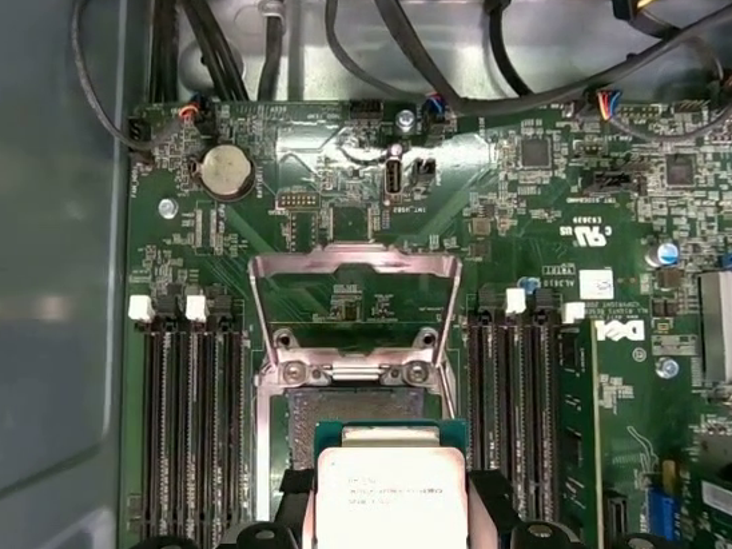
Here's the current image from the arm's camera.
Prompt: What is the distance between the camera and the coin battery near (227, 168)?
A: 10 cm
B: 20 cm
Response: B

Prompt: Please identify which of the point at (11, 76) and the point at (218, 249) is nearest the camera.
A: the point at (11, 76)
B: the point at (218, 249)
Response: A

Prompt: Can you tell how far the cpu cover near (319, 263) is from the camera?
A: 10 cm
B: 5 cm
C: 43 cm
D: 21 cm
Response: D

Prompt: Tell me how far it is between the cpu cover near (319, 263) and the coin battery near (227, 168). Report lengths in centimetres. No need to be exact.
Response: 5 cm

